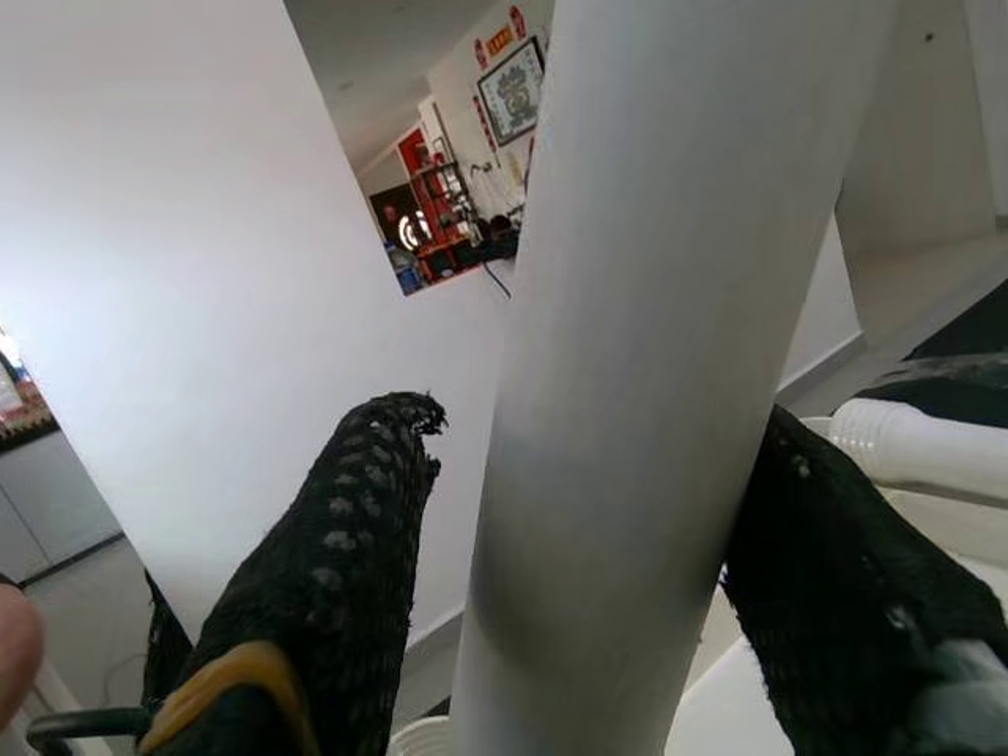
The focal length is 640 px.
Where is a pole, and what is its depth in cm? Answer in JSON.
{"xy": [698, 118], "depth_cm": 5.9}
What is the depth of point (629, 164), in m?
0.063
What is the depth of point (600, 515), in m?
0.071
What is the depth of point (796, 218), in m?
0.062
